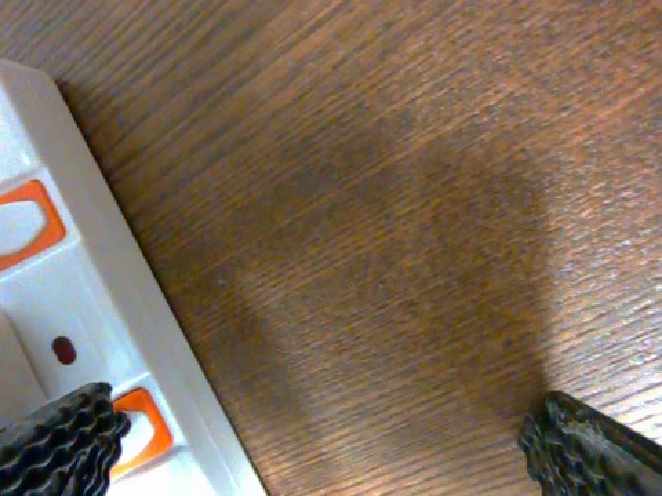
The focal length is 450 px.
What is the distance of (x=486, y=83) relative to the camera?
96mm

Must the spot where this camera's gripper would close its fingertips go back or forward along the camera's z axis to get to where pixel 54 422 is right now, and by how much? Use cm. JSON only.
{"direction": "back", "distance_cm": 2.0}

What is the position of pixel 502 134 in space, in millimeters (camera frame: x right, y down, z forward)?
(37, -24, 96)

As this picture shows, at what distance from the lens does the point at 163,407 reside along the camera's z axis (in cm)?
10.3

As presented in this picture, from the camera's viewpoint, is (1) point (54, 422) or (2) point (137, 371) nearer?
(1) point (54, 422)

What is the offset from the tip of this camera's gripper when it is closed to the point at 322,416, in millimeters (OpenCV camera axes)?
(-2, 9, 20)

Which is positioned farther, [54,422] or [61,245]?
[61,245]

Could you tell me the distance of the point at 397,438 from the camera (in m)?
0.110

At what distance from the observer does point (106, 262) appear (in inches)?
4.23

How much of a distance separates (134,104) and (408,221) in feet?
0.259

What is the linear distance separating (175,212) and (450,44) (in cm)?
7.9

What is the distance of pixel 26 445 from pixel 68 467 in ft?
0.051

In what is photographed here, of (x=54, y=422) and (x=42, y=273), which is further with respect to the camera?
(x=42, y=273)

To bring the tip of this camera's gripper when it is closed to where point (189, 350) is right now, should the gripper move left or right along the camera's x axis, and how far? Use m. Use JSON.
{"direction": "left", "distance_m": 0.037}

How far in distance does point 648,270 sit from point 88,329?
0.122 metres

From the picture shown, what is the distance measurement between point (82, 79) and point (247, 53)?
0.050 meters

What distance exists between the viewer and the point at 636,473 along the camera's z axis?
6.5 cm

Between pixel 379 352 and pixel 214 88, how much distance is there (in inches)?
3.05

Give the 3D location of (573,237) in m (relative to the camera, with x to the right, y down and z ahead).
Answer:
(0.051, -0.002, 0.095)

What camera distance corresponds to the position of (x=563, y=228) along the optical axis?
0.311 feet

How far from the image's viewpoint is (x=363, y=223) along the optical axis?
4.17 inches

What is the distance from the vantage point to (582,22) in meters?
0.090

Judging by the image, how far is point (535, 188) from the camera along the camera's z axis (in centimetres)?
9.5

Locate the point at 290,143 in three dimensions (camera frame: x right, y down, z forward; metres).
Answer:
(-0.010, -0.025, 0.108)

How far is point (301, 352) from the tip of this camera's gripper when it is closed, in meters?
0.022
